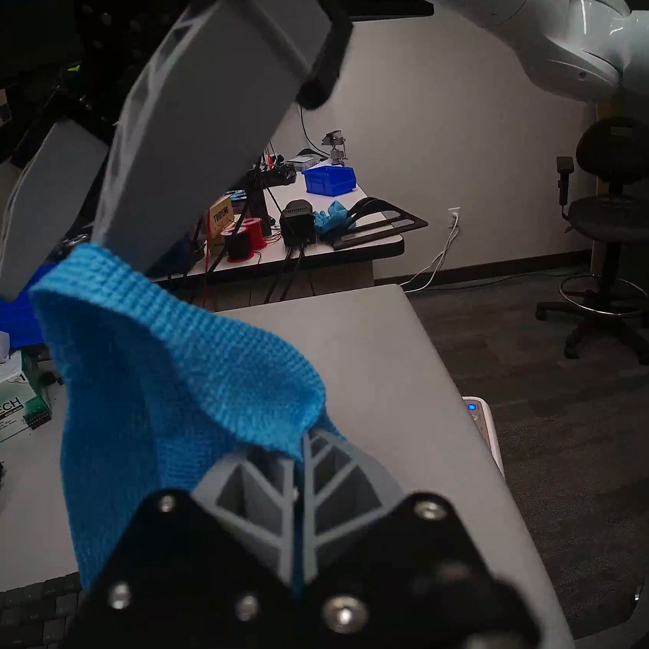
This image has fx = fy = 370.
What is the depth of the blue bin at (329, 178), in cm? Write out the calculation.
Actual size ≈ 17.8 cm
Edges: (306, 184), (355, 177)
Size in the image = √((355 − 306)² + (184 − 177)²) = 49 px
Distance from the camera = focal length × actual size ÷ size in the image = 370 × 17.8 ÷ 49 = 134.4 cm
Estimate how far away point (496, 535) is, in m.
0.249
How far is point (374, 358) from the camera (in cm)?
45.6
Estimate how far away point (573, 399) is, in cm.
151.3
